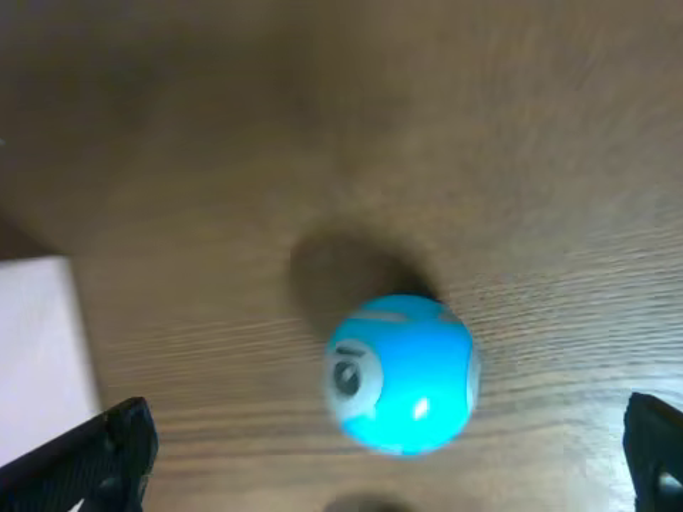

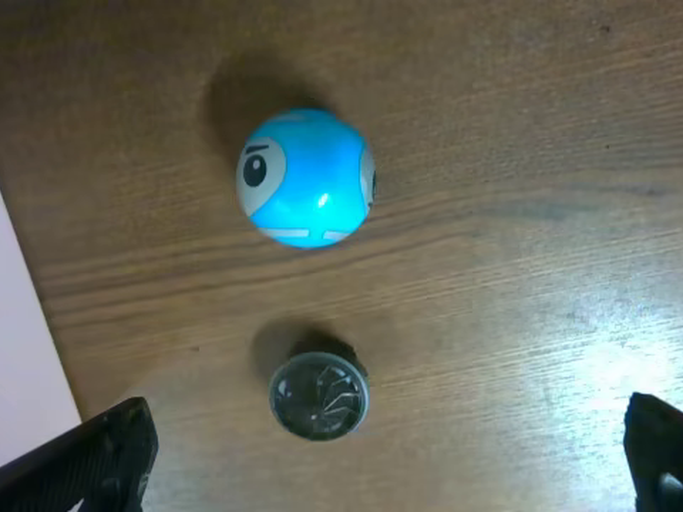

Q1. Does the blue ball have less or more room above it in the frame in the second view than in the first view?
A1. less

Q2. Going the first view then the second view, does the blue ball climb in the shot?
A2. yes

